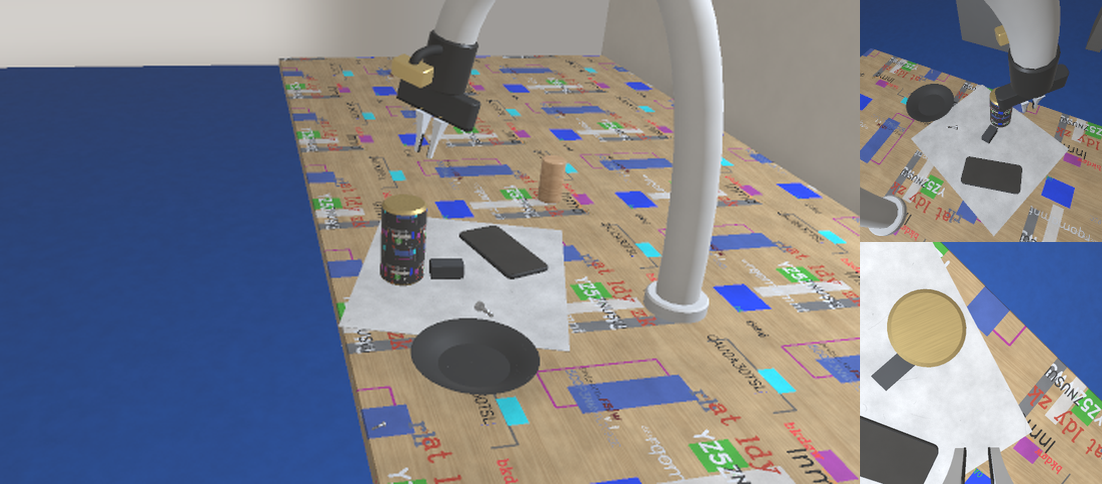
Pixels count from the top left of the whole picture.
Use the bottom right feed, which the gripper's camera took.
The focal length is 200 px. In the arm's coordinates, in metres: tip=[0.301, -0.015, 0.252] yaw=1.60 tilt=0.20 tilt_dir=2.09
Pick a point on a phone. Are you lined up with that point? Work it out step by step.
Phone: pixel (872, 449)
Where the gripper would land: (956, 395)
Gap right in the image ≈ -0.118 m
Gap up in the image ≈ -0.066 m
Image right, in the arm's axes = (cos(yaw), sin(yaw)) = (cos(1.60), sin(1.60)) = (-0.029, 1.000)
Image up, in the arm's axes = (-sin(yaw), cos(yaw)) = (-1.000, -0.029)
Move = gap right × image right + gap up × image up = -0.118 × (-0.029, 1.000) + (-0.066) × (-1.000, -0.029) = (0.069, -0.116) m
Target = tip + move = (0.301, -0.015) + (0.069, -0.116) = (0.370, -0.131) m
Length of the move = √(0.069² + (-0.116)²) = 0.135 m
Lined up (within 0.02 m)? 0.135 ≥ 0.02, so no
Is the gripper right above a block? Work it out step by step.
Block: pixel (892, 371)
Where the gripper would land: (956, 395)
Gap right in the image ≈ -0.084 m
Gap up in the image ≈ 0.042 m
Image right, in the arm's axes = (cos(yaw), sin(yaw)) = (cos(1.60), sin(1.60)) = (-0.029, 1.000)
Image up, in the arm's axes = (-sin(yaw), cos(yaw)) = (-1.000, -0.029)
Move = gap right × image right + gap up × image up = -0.084 × (-0.029, 1.000) + 0.042 × (-1.000, -0.029) = (-0.040, -0.085) m
Target = tip + move = (0.301, -0.015) + (-0.040, -0.085) = (0.261, -0.100) m
Length of the move = √((-0.040)² + (-0.085)²) = 0.094 m
Lined up (within 0.02 m)? 0.094 ≥ 0.02, so no
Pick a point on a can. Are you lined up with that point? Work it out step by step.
Can: pixel (926, 328)
Where the gripper would land: (956, 395)
Gap right in the image ≈ -0.033 m
Gap up in the image ≈ 0.090 m
Image right, in the arm's axes = (cos(yaw), sin(yaw)) = (cos(1.60), sin(1.60)) = (-0.029, 1.000)
Image up, in the arm's axes = (-sin(yaw), cos(yaw)) = (-1.000, -0.029)
Move = gap right × image right + gap up × image up = -0.033 × (-0.029, 1.000) + 0.090 × (-1.000, -0.029) = (-0.089, -0.036) m
Target = tip + move = (0.301, -0.015) + (-0.089, -0.036) = (0.212, -0.051) m
Length of the move = √((-0.089)² + (-0.036)²) = 0.096 m
Lined up (within 0.02 m)? 0.096 ≥ 0.02, so no
